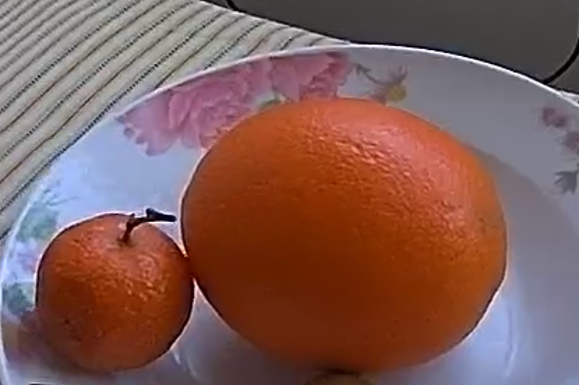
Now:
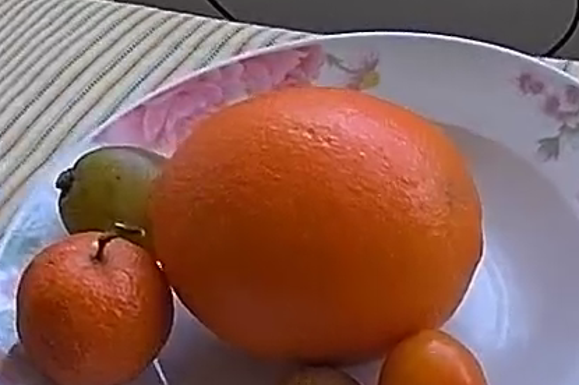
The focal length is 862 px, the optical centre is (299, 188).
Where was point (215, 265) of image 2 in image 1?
[243, 263]
